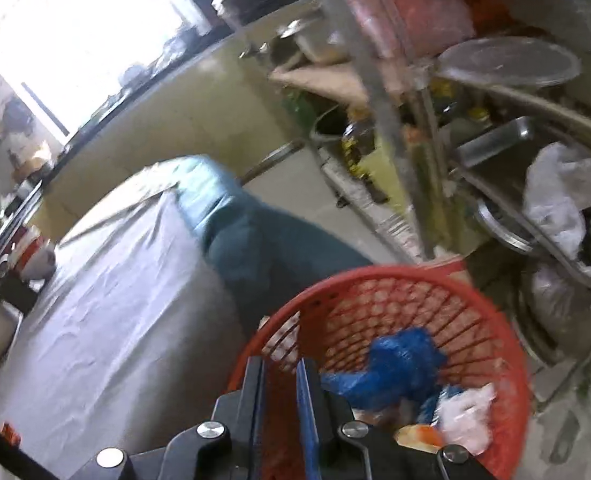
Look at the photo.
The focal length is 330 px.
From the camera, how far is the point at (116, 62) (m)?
Maybe 1.694 m.
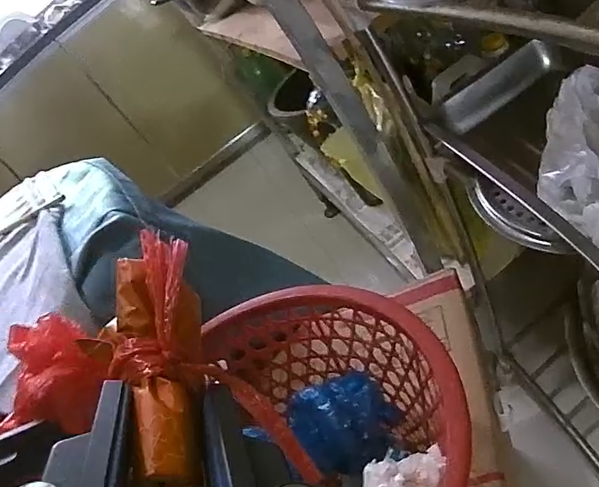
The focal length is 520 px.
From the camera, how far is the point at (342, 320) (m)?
Maybe 0.326 m.
